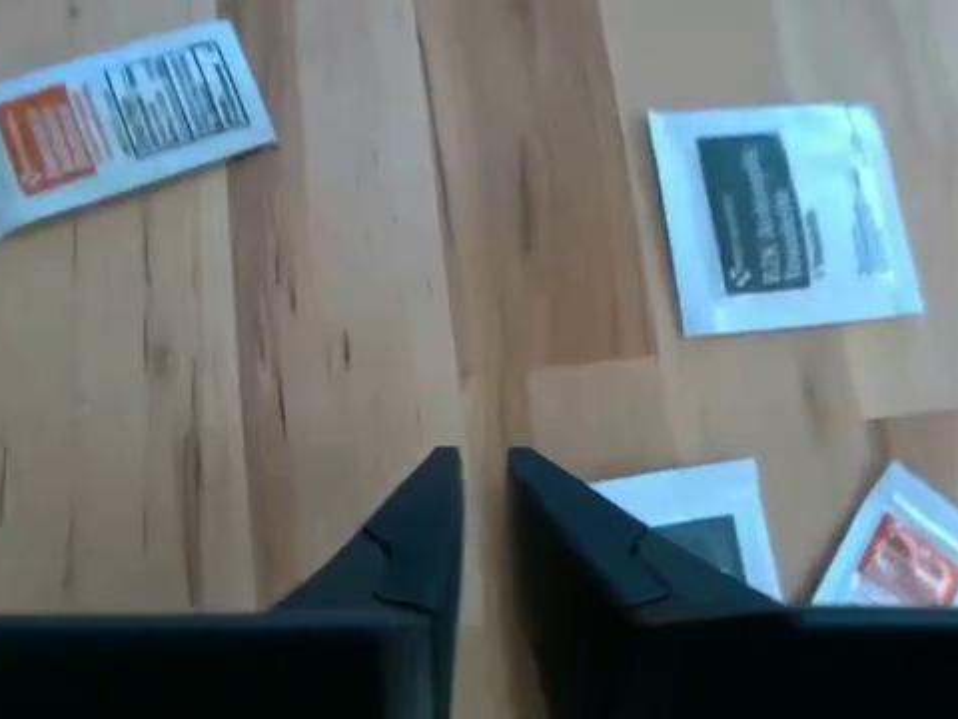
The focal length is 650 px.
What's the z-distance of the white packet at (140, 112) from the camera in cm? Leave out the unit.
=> 13.6
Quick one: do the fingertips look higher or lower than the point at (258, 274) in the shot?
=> lower
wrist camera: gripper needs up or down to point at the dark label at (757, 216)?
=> up
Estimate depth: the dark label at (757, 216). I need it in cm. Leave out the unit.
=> 14.6
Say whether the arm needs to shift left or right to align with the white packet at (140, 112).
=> left
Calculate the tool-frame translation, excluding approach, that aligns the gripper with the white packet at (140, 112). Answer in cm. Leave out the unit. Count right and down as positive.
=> -7.0, -5.7
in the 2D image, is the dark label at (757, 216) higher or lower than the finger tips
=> higher
